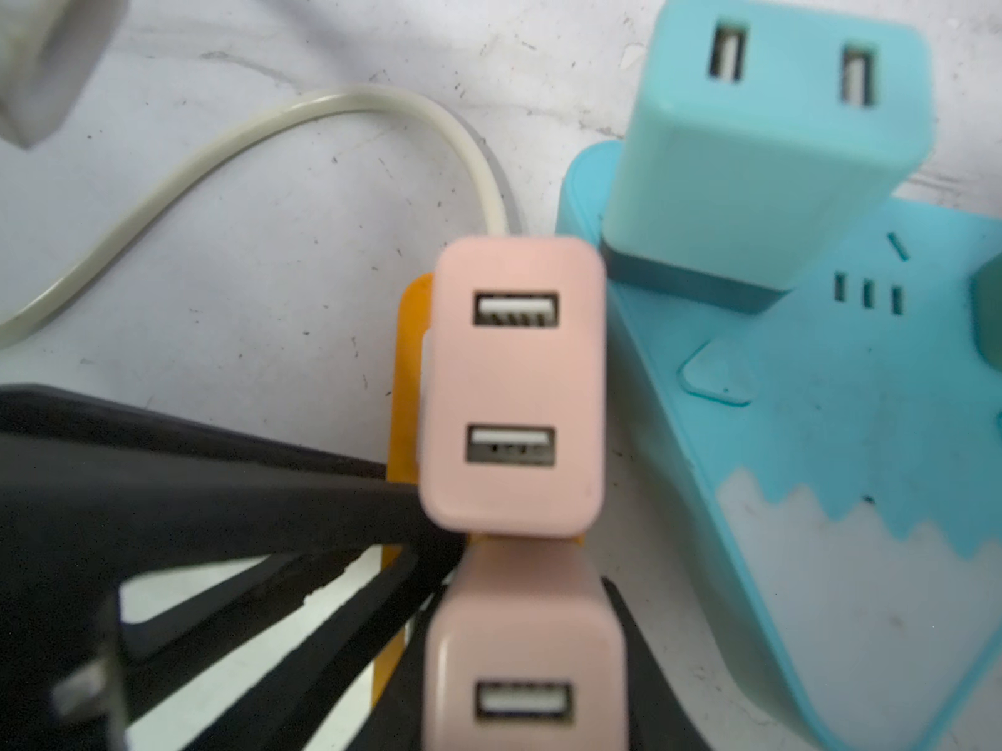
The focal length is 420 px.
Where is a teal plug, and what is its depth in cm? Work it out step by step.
Position in the image: (781, 126)
Edges: (630, 121), (895, 186)
Apparent size = sqrt((895 - 630)**2 + (186 - 121)**2) = 273 px
Real size ~ 3.8 cm
Depth = focal length * real size / apparent size = 420 * 3.8 / 273 = 5.8 cm
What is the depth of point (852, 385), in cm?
9.1
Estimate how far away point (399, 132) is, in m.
0.152
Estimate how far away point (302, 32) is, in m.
0.161
